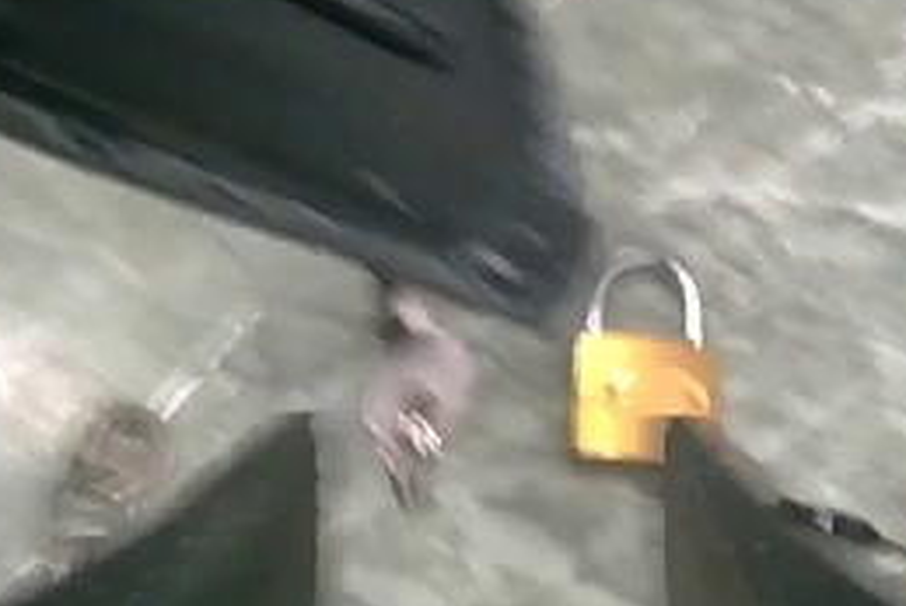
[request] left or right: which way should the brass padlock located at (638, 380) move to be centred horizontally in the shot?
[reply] Left
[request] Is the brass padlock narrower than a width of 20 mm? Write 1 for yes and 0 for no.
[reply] 0
